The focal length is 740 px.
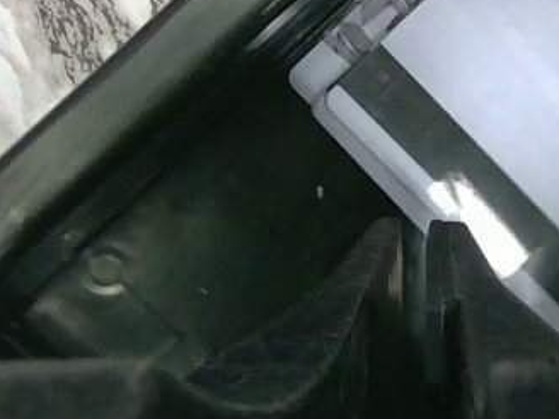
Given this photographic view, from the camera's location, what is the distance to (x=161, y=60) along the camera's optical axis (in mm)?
92

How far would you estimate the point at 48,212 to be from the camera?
0.315 ft

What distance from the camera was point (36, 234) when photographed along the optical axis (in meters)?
0.097

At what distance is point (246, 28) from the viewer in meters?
0.091

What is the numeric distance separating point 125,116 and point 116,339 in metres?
0.093

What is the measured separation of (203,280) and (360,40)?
0.063 metres

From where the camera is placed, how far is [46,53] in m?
0.170

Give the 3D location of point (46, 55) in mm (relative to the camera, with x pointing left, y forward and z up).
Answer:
(48, 170, 33)

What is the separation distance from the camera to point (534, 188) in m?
0.165

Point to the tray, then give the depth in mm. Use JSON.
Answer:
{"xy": [115, 138], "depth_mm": 94}

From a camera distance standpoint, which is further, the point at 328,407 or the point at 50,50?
the point at 50,50

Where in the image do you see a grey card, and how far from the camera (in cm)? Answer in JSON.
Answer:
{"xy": [542, 138], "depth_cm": 16.3}

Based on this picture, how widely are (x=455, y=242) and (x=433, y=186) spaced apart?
4.0cm

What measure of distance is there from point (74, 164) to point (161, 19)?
0.78 inches

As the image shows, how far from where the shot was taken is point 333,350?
8.5 cm

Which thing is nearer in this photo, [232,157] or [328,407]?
[328,407]

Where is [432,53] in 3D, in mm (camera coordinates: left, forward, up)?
(-34, 160, 35)

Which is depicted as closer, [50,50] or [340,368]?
[340,368]

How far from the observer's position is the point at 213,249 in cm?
17.2
